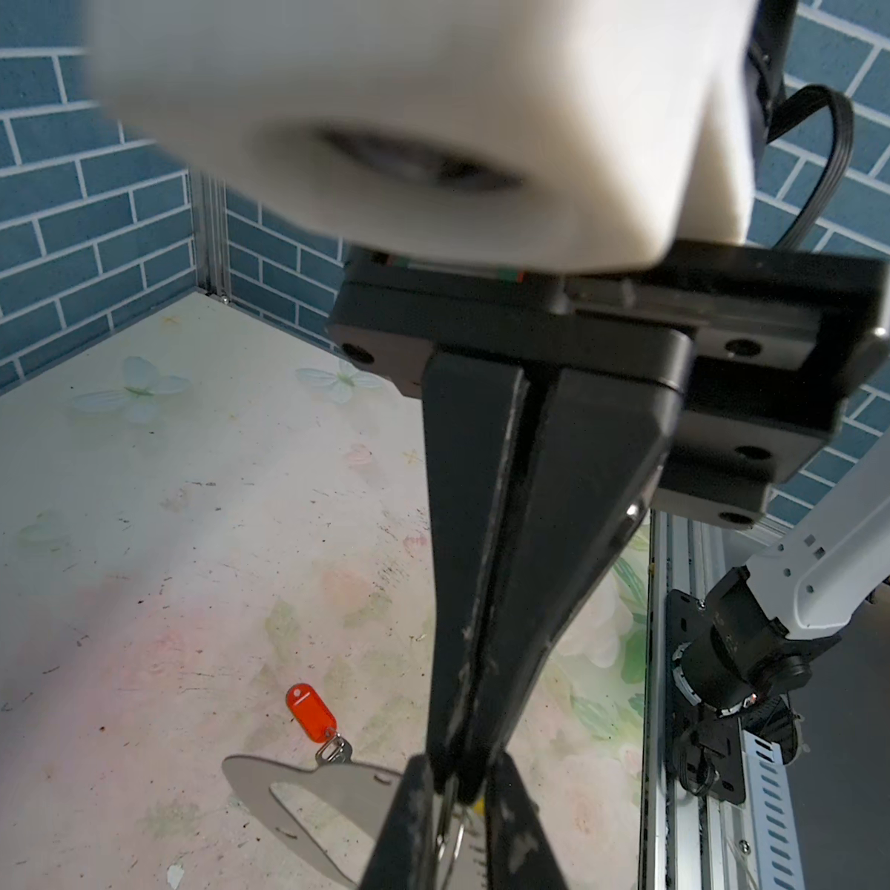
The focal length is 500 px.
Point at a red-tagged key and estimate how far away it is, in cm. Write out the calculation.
Position in the image: (305, 702)
Edge pixels: (292, 686), (330, 738)
Size in the image = sqrt((330 - 292)**2 + (738 - 686)**2) = 64 px
True size ~ 4.9 cm
Depth = focal length * true size / size in the image = 500 * 4.9 / 64 = 38.3 cm
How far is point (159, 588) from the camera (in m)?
0.428
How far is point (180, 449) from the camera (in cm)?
53.2
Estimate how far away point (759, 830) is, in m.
0.434
